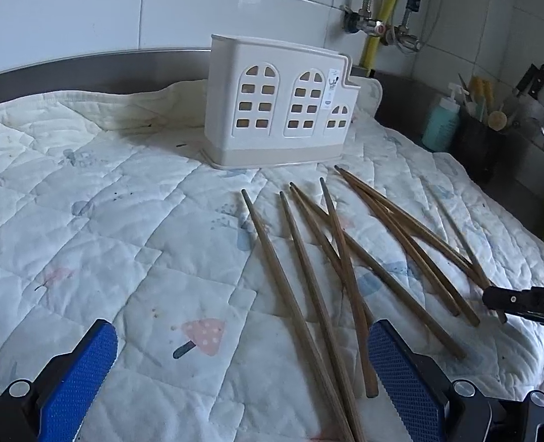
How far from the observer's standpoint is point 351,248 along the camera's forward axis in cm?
26.7

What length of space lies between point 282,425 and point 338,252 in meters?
0.146

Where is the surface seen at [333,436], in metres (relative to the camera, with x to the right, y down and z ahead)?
(0.036, 0.114, 0.135)

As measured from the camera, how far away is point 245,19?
1.325 feet

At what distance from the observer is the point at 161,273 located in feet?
0.662

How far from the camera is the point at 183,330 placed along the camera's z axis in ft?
0.561

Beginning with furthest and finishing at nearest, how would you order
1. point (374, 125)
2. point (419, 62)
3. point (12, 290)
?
point (419, 62) → point (374, 125) → point (12, 290)

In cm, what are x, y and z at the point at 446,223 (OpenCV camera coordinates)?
(21.7, 0.1, 34.1)

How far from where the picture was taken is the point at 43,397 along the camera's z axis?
53mm

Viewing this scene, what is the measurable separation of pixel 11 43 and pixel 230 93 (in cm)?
29.6

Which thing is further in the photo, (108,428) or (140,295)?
(140,295)

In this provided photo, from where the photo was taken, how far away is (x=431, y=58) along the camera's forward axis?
628 millimetres

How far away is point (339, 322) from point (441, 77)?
0.707 m

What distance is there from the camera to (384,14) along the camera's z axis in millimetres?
505

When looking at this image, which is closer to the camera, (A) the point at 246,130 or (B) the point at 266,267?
(B) the point at 266,267

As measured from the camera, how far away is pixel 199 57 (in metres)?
0.387

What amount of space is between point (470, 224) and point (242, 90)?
1.083 feet

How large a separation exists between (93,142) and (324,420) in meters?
0.382

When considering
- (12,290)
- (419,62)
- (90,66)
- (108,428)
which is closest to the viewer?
(108,428)

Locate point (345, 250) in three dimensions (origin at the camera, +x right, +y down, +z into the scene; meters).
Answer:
(0.060, 0.023, 0.246)

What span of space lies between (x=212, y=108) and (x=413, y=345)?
0.973 feet

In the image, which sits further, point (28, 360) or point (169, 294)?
point (169, 294)

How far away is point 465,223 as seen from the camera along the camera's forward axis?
1.155 ft
